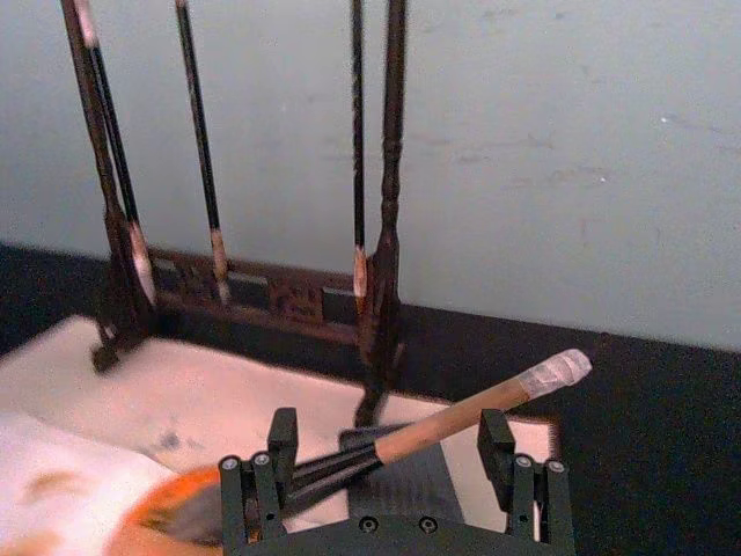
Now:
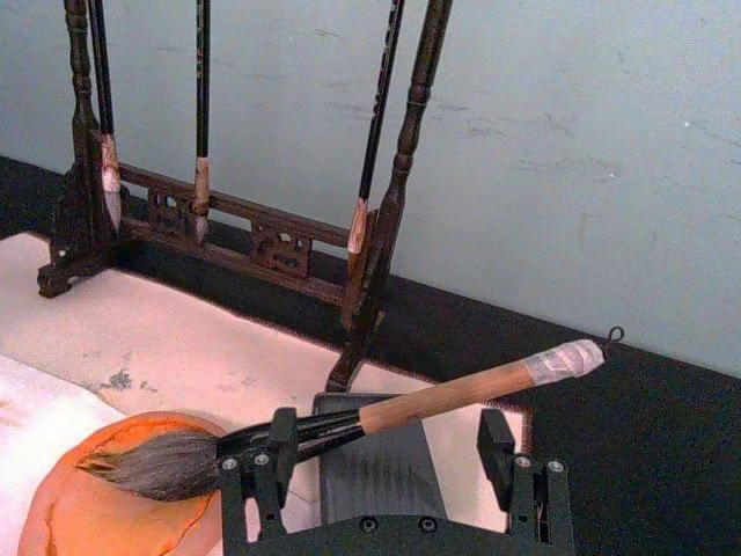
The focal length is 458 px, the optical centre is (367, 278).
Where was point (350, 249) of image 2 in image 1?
[356, 293]
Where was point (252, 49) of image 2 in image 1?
[251, 121]
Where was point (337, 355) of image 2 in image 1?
[361, 391]
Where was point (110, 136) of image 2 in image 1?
[136, 222]
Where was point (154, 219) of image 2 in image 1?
[183, 290]
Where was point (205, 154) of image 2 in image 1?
[217, 227]
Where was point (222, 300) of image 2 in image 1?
[253, 354]
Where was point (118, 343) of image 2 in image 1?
[164, 407]
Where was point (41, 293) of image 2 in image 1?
[94, 371]
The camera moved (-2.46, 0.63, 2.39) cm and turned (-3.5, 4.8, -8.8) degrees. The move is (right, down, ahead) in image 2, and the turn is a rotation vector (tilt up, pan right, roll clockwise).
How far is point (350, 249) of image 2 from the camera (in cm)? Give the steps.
Same point in image 1: (356, 293)
Lens distortion: small
With the camera's turn undone = (356, 293) rotated by (3.5, -4.8, 8.8) degrees = (318, 260)
Parallax in x = 318 - 350 = -32 px
Pixels from centre = 318 - 367 = -49 px
Depth = (focal length × move right - pixels from centre × move ahead) / parallax = (458 × (-2.46) - (-49) × 2.39) / (-32) = (-1126.68 - (-117.11)) / (-32) = -1009.57 / (-32) = 31.5 cm
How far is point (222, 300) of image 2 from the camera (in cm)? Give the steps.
Same point in image 1: (253, 354)
Lens distortion: small
With the camera's turn undone = (253, 354) rotated by (3.5, -4.8, 8.8) degrees = (204, 306)
Parallax in x = 204 - 222 = -18 px
Pixels from centre = 204 - 367 = -163 px
Depth = (focal length × move right - pixels from centre × move ahead) / parallax = (458 × (-2.46) - (-163) × 2.39) / (-18) = (-1126.68 - (-389.57)) / (-18) = -737.11 / (-18) = 41.0 cm
